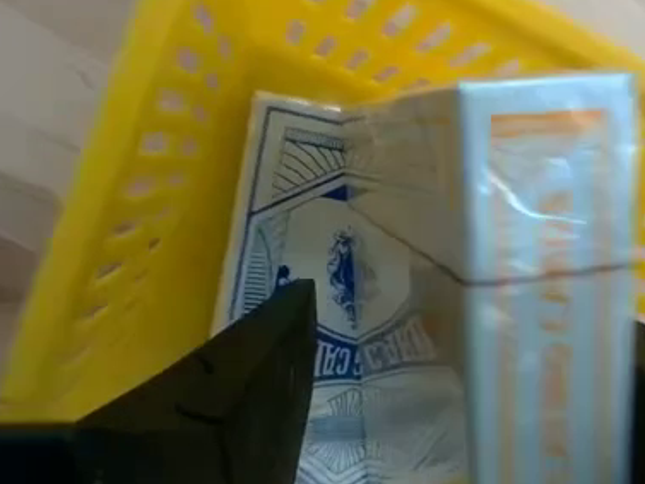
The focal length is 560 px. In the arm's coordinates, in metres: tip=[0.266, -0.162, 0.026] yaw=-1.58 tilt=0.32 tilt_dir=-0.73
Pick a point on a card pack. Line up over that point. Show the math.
Card pack: pixel (544, 267)
Spot straight below the gripper: (433, 309)
Error right in the image ≈ -0.005 m (as if seen from straight overhead; perspective puts the point's pixel right of the landing spot)
Error up in the image ≈ 0.020 m
Image right, in the arm's axes = (cos(yaw), sin(yaw)) = (cos(-1.58), sin(-1.58)) = (-0.009, -1.000)
Image up, in the arm's axes = (-sin(yaw), cos(yaw)) = (1.000, -0.009)
Move = error right * image right + error up * image up = -0.005 * (-0.009, -1.000) + 0.020 * (1.000, -0.009) = (0.020, 0.005) m
New position = tip + move = (0.266, -0.162) + (0.020, 0.005) = (0.286, -0.157) m
Length of the move = sqrt(0.020^2 + 0.005^2) = 0.021 m
Lined up before the move (within 0.02 m)? 0.021 >= 0.02, so no
